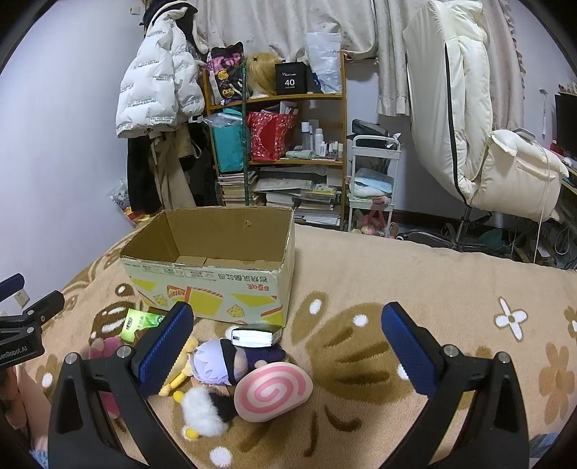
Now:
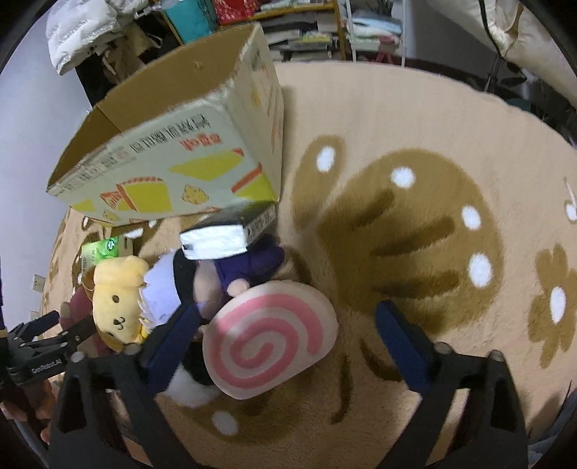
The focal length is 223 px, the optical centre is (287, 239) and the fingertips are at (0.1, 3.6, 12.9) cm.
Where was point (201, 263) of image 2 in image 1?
[239, 348]
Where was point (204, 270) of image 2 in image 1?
[240, 353]
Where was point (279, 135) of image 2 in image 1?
[290, 286]
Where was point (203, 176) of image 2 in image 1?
[248, 303]
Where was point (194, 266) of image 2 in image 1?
[235, 349]
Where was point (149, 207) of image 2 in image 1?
[199, 308]
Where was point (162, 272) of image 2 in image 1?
[214, 348]
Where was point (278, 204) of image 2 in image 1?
[283, 329]
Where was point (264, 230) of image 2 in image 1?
[277, 339]
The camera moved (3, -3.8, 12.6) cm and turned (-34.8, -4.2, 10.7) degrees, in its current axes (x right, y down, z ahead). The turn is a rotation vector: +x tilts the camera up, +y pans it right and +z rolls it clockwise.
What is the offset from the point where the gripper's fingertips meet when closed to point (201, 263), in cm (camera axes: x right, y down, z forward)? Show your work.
Match in image 1: (239, 348)
Lens distortion: noticeable, but triangulation still works here
Corrected for the turn = (239, 348) rotated by (34.8, 4.2, -10.7) degrees = (267, 210)
Shift in x = 267 - 201 = 66 px
Pixels from centre = 267 - 287 = -20 px
Depth = (focal length * move right - pixels from centre * move ahead) / shift = (223 * 3 - (-20) * 12.6) / 66 = (669 - (-252)) / 66 = 921 / 66 = 14.0 cm
Right of the camera ~ -5.7 cm
Down from the camera ~ 1.6 cm
From the fingertips = (right, down, depth) - fingertips = (-5.7, 1.6, 14.0) - (0.1, 3.6, 12.9) = (-5.8, -2.0, 1.1) cm
Is that point where the fingertips would close? no
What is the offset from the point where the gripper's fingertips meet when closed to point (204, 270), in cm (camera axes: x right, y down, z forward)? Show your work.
Match in image 1: (240, 353)
Lens distortion: noticeable, but triangulation still works here
Corrected for the turn = (240, 353) rotated by (34.8, 4.2, -10.7) degrees = (269, 213)
Shift in x = 269 - 204 = 65 px
Pixels from centre = 269 - 287 = -18 px
Depth = (focal length * move right - pixels from centre * move ahead) / shift = (223 * 3 - (-18) * 12.6) / 65 = (669 - (-226.8)) / 65 = 895.8 / 65 = 13.8 cm
Right of the camera ~ -5.4 cm
Down from the camera ~ 2.0 cm
From the fingertips = (right, down, depth) - fingertips = (-5.4, 2.0, 13.8) - (0.1, 3.6, 12.9) = (-5.5, -1.6, 0.9) cm
Is that point where the fingertips would close? no
